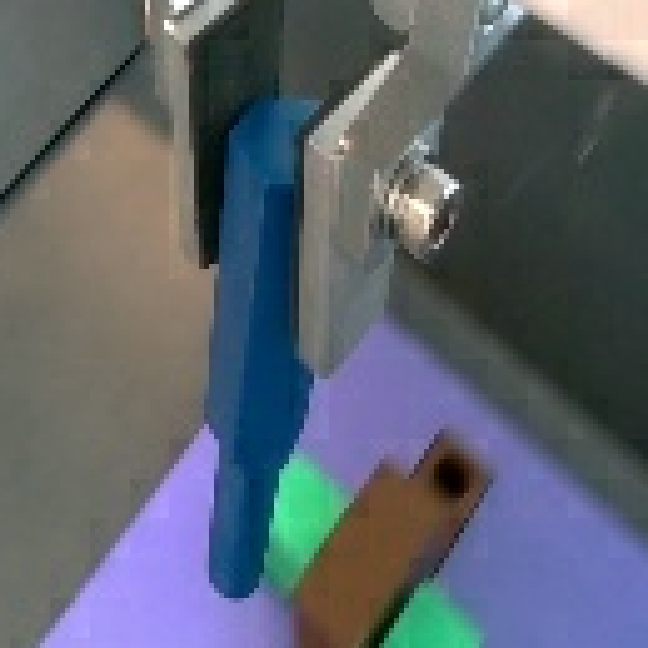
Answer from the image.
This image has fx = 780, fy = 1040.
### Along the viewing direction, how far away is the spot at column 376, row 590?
11.9 inches

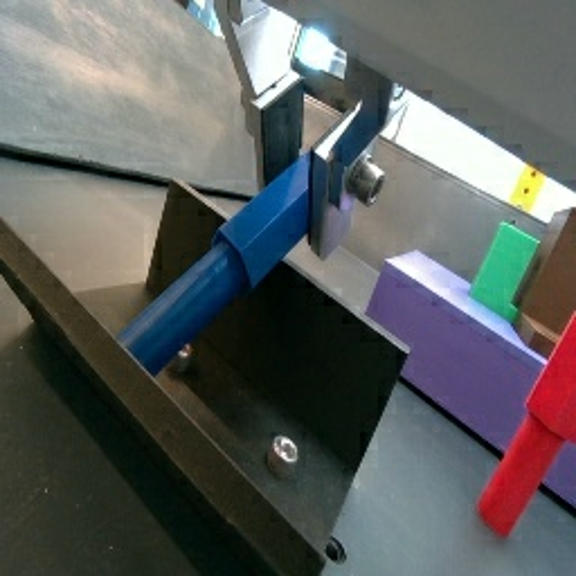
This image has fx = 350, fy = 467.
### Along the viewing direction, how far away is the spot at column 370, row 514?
5.2 inches

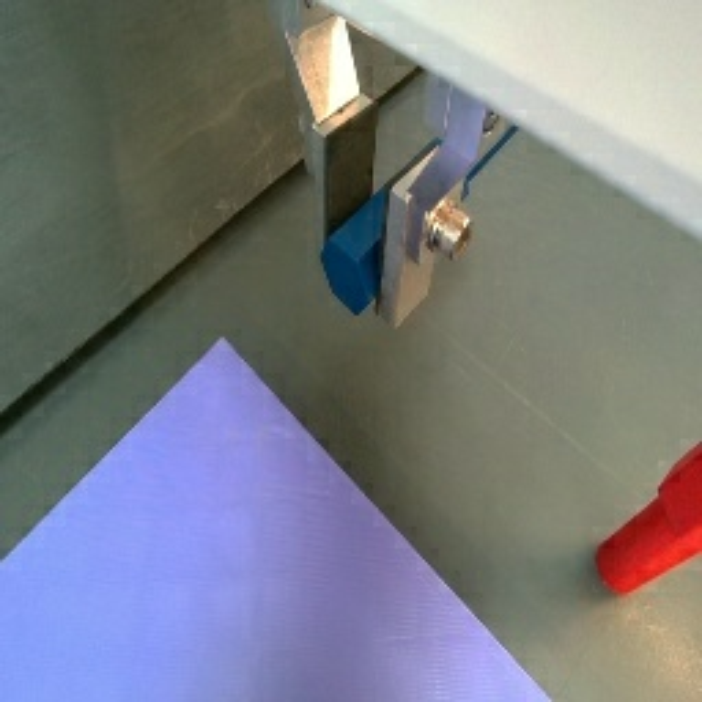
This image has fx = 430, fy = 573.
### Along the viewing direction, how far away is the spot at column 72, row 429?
7.1 inches

